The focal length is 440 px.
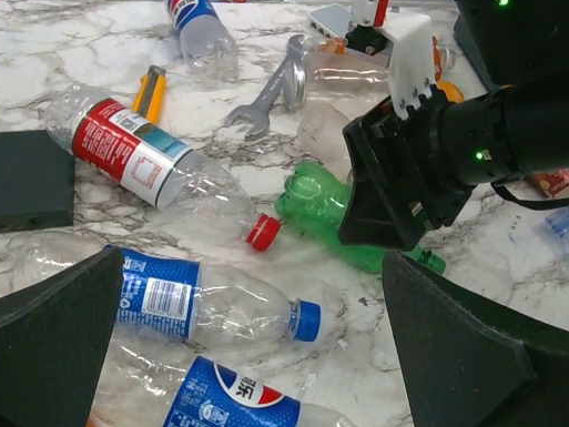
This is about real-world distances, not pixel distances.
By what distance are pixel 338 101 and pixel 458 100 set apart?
13.7 cm

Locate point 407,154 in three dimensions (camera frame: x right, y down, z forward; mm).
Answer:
(81, -39, 288)

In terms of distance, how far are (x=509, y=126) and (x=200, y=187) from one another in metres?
0.236

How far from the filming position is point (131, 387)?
12.35 inches

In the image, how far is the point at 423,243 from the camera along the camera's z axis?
0.445m

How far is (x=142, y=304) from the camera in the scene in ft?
0.996

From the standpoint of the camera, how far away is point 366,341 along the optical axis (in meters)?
0.373

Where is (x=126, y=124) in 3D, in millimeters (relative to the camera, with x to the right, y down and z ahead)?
(-136, -77, 369)

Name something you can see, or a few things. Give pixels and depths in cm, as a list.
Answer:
- red-labelled bottle (145, 155): 36.2 cm

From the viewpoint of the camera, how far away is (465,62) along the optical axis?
65.5cm

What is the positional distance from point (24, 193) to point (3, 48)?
0.254 m

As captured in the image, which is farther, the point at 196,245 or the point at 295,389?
the point at 196,245

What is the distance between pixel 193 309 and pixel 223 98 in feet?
0.969

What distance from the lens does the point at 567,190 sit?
482 millimetres

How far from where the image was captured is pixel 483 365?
81mm

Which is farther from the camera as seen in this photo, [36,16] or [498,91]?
[36,16]

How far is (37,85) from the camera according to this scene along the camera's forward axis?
1.562ft

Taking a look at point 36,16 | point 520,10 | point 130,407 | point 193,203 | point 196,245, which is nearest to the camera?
point 520,10
